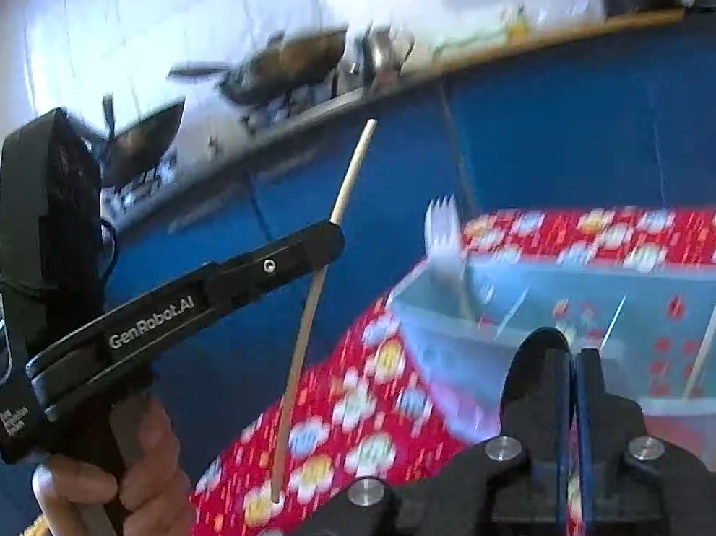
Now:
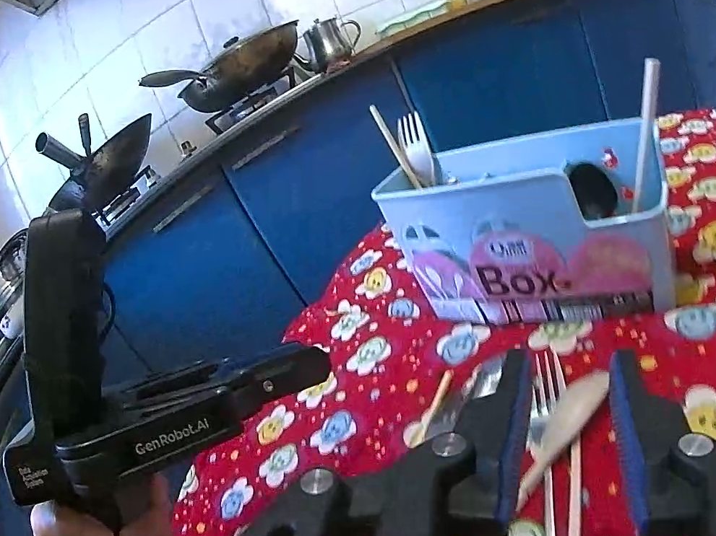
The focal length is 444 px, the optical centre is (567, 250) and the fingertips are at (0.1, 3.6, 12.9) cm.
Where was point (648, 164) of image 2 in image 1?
out of view
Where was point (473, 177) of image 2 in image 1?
[510, 297]
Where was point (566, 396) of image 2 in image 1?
out of view
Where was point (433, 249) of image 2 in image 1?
[455, 379]
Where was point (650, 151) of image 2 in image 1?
out of view
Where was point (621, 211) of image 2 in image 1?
[680, 374]
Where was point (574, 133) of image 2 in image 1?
[638, 277]
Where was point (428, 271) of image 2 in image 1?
[446, 395]
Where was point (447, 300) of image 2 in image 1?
[463, 426]
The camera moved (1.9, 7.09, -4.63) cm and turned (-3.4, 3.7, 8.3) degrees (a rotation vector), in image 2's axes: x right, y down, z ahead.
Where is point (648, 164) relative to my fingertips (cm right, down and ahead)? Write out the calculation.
Same point in image 1: out of view, so can't triangulate
Depth: about 27.1 cm
Right of the camera: about 5.0 cm
Down from the camera: about -5.4 cm
Offset = (right, down, depth) - fingertips = (5.0, -5.4, 27.1) - (0.1, 3.6, 12.9) = (4.9, -9.0, 14.2) cm
If I closed now, would that point be between the fingertips? no
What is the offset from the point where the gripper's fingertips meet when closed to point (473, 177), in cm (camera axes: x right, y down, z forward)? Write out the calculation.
Same point in image 1: (510, 297)
Lens distortion: small
Corrected for the turn = (510, 297) rotated by (3.4, -3.7, -8.3) degrees = (487, 281)
Parallax in y = 281 - 177 = 104 px
Pixels from centre = 281 - 250 = 31 px
Depth = (focal length * move down - pixels from centre * move ahead) / parallax = (444 * 7.09 - 31 * (-4.63)) / 104 = (3147.96 - (-143.53)) / 104 = 3291.49 / 104 = 31.6 cm
Right of the camera: about -6.9 cm
Down from the camera: about -5.3 cm
Offset = (right, down, depth) - fingertips = (-6.9, -5.3, 31.6) - (0.1, 3.6, 12.9) = (-7.0, -8.9, 18.7) cm
If I closed now, would that point be between the fingertips? no
